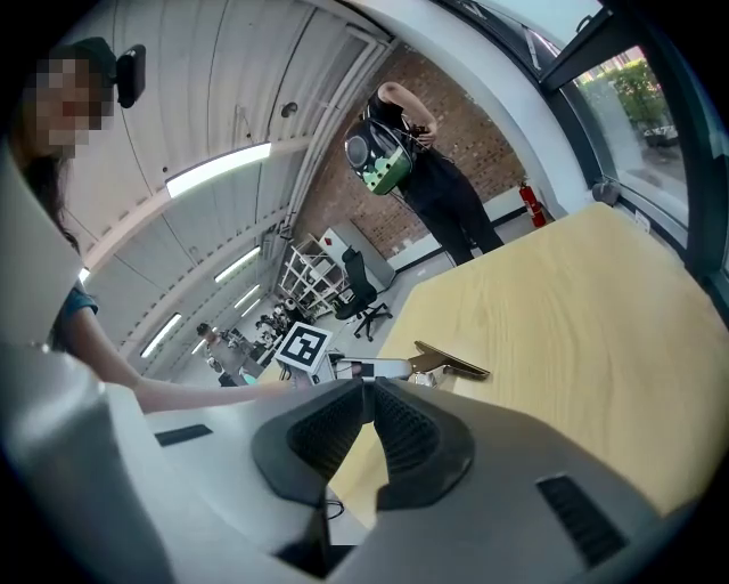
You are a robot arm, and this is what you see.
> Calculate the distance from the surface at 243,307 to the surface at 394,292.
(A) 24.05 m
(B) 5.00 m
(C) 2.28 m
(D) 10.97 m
(B) 5.00 m
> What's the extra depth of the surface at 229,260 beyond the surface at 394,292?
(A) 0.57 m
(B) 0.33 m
(A) 0.57 m
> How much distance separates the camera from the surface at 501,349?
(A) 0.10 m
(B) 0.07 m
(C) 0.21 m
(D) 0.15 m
(C) 0.21 m
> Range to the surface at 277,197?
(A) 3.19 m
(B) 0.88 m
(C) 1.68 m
(A) 3.19 m
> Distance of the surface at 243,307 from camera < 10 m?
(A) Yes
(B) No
(A) Yes
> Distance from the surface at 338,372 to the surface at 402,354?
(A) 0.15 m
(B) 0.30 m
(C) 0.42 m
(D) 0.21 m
(D) 0.21 m
